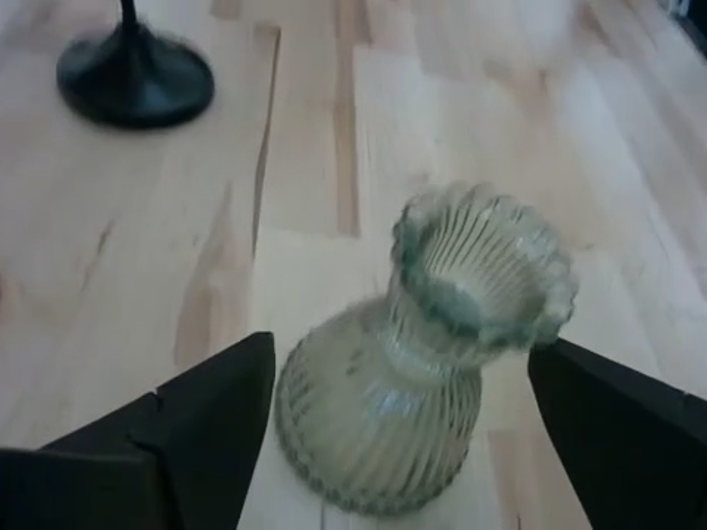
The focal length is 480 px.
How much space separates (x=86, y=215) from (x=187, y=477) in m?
0.158

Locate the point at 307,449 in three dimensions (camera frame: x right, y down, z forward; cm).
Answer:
(-1.4, 5.5, 14.1)

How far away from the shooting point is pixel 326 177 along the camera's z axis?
23.5cm

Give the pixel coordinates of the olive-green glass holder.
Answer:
(424, 368)

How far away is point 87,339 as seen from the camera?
160 millimetres

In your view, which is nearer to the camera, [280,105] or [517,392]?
[517,392]

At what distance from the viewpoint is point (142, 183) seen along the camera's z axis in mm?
207

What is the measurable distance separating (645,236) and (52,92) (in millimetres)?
317

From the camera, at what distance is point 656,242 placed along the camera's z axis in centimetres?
26.3

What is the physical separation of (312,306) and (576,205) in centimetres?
17.0

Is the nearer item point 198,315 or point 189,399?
point 189,399

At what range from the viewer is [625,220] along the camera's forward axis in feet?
0.881

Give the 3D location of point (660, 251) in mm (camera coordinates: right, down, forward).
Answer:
(169, -8, 258)

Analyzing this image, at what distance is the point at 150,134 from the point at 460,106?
18.4 cm

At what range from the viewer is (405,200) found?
0.238 metres

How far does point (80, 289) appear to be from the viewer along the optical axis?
17.1 cm

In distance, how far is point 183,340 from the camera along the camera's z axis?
168 mm

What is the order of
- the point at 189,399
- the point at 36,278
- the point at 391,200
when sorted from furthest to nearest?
1. the point at 391,200
2. the point at 36,278
3. the point at 189,399
